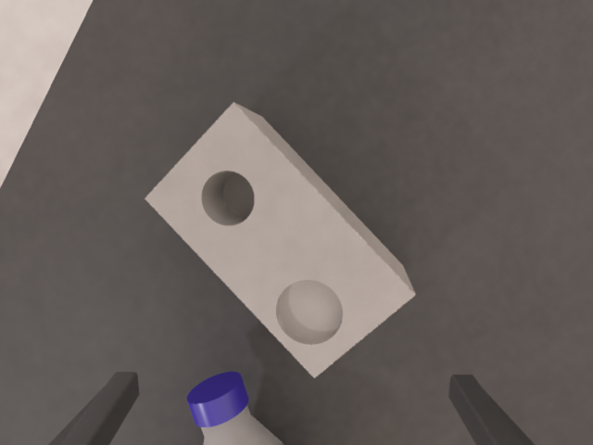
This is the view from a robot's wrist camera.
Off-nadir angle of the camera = 12°
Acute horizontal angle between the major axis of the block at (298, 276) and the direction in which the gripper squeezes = 45°
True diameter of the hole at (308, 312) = 3 cm
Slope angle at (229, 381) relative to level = 90°
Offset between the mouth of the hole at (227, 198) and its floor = 3 cm
